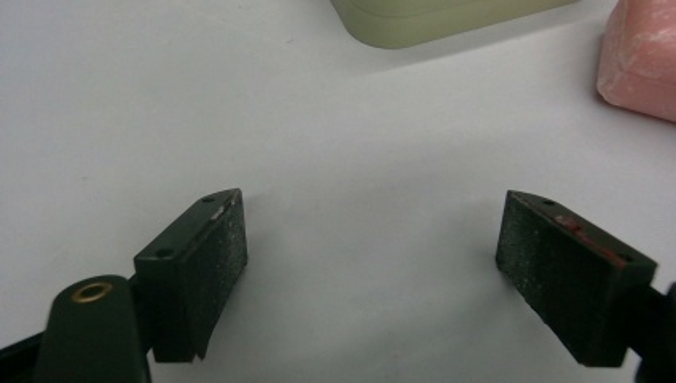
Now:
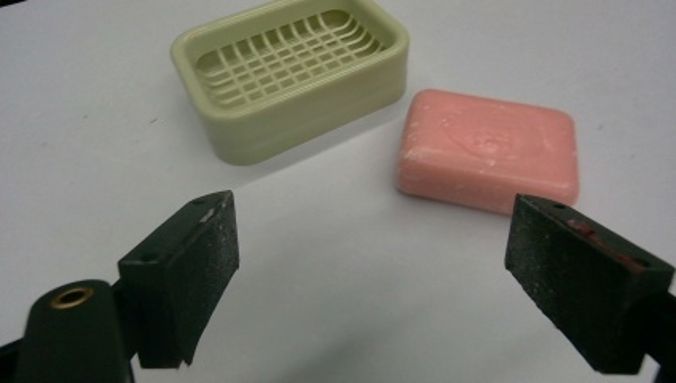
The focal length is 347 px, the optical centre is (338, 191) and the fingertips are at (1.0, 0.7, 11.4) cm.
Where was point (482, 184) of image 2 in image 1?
out of view
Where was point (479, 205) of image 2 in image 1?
out of view
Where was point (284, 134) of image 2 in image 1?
[446, 13]
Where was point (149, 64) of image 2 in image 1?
out of view
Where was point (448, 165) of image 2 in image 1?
out of view
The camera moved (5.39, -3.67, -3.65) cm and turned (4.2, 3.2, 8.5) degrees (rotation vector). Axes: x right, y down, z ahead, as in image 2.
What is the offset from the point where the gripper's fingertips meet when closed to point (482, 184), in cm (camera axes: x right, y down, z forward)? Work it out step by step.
Match in image 1: out of view, so can't triangulate
Estimated depth ≈ 14.8 cm
Right of the camera = (x - centre x) * depth / focal length = (482 - 338) * 14.8 / 347 = 6.1 cm
Down from the camera = (y - centre y) * depth / focal length = (184 - 191) * 14.8 / 347 = -0.3 cm
Offset = (right, down, depth) - fingertips = (6.1, -0.3, 14.8) - (1.0, 0.7, 11.4) = (5.1, -1.0, 3.4) cm
Between the fingers? no
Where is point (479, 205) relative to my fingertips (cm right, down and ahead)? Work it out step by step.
Match in image 1: out of view, so can't triangulate
Estimated depth ≈ 15.8 cm
Right of the camera = (x - centre x) * depth / focal length = (479 - 338) * 15.8 / 347 = 6.4 cm
Down from the camera = (y - centre y) * depth / focal length = (205 - 191) * 15.8 / 347 = 0.6 cm
Offset = (right, down, depth) - fingertips = (6.4, 0.6, 15.8) - (1.0, 0.7, 11.4) = (5.4, -0.1, 4.4) cm
Between the fingers? no
